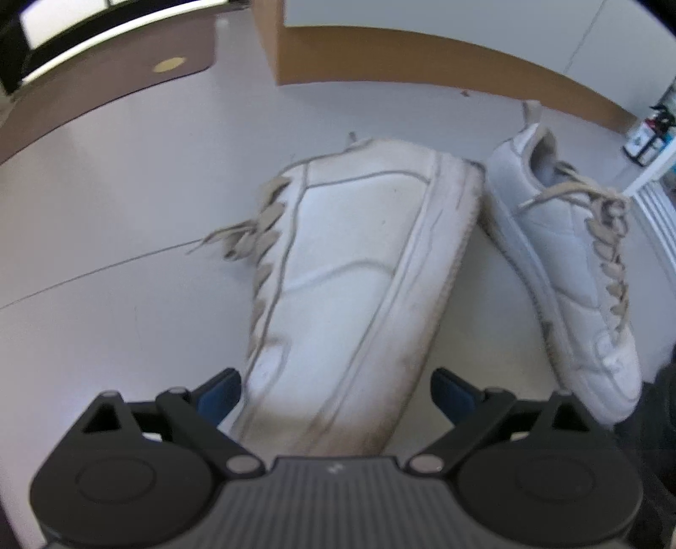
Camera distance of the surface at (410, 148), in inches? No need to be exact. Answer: Estimated at 7 inches.
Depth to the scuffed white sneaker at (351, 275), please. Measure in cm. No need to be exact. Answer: Approximately 14 centimeters.
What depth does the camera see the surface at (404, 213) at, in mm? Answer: 156 millimeters from the camera.
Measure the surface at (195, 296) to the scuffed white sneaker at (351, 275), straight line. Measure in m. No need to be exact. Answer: About 0.15 meters, straight-line.
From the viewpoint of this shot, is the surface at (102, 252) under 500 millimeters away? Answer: Yes.
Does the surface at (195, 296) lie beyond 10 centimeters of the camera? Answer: Yes.
